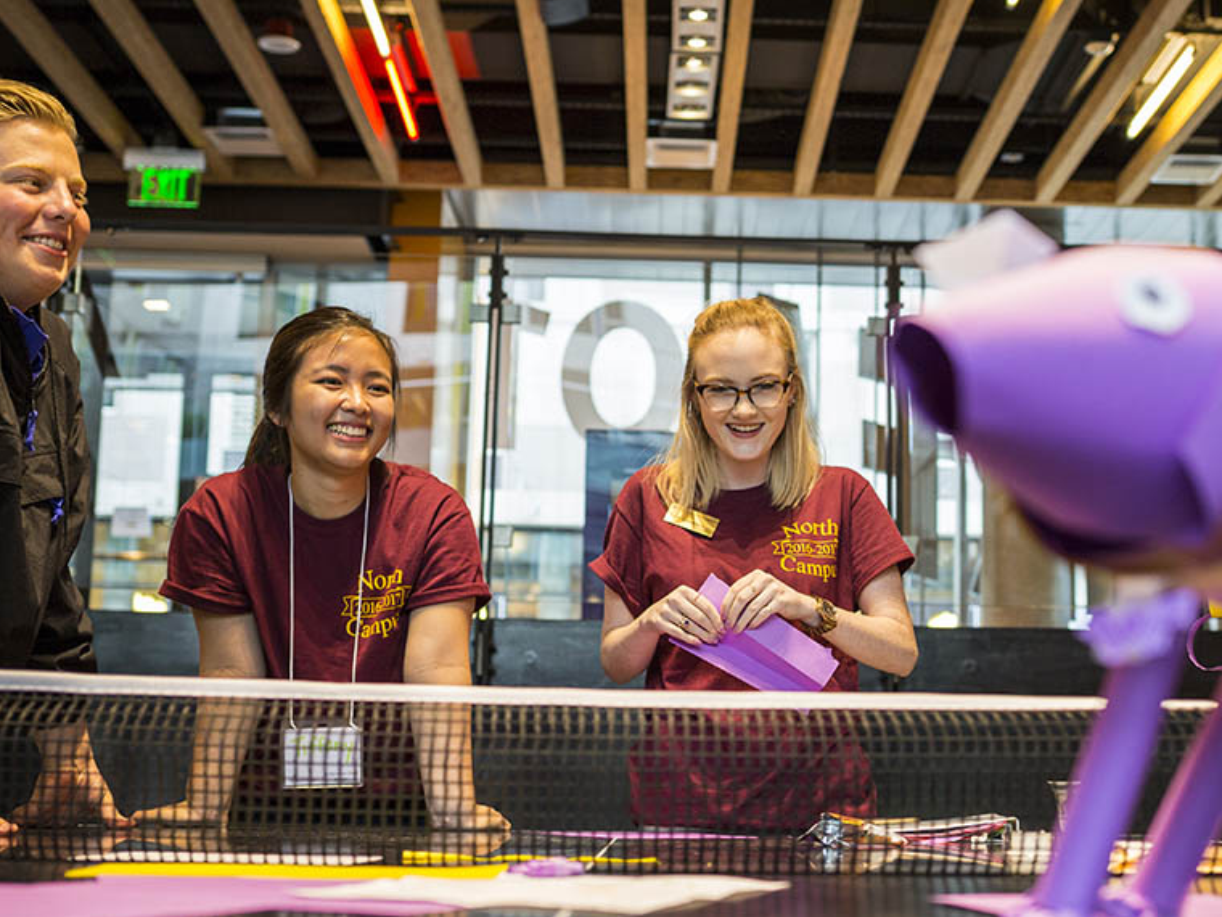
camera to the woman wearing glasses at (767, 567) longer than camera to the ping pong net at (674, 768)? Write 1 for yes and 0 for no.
1
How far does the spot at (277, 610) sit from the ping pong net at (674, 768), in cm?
111 cm.
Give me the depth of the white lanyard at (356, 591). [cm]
259 cm.
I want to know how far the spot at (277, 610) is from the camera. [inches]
102 in.
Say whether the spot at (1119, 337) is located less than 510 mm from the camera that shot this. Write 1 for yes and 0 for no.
0
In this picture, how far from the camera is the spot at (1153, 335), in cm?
100 cm.
